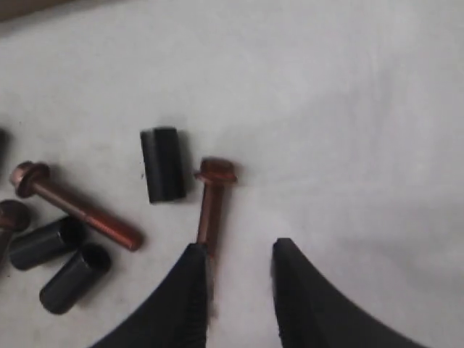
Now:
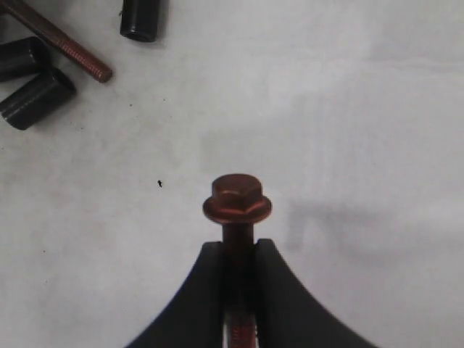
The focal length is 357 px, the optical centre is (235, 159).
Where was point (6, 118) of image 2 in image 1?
[44, 305]
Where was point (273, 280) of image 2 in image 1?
on the gripper
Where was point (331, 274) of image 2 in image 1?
out of view
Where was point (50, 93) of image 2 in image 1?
[85, 270]
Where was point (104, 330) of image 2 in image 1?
out of view
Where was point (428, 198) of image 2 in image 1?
out of view
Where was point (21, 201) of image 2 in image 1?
out of view
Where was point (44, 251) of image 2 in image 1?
out of view
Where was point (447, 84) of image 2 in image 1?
out of view
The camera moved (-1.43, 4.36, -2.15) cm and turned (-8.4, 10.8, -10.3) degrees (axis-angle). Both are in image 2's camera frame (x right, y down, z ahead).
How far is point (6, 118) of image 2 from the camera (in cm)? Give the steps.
Same point in image 1: (44, 305)
Lens distortion: small
Without the rotation = (44, 305) rotated by (8.4, -10.8, 10.3) degrees = (-64, 217)
Parallax in y = 217 - 118 = 99 px
Pixels from centre = 217 - 159 = 58 px
Depth = (focal length * move down - pixels from centre * move ahead) / parallax = (357 * 4.36 - 58 * (-2.15)) / 99 = (1556.52 - (-124.7)) / 99 = 1681.22 / 99 = 17.0 cm
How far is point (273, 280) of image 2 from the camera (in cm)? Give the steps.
Same point in image 1: it moves with the camera, so can't triangulate
Depth ≈ 9.0 cm
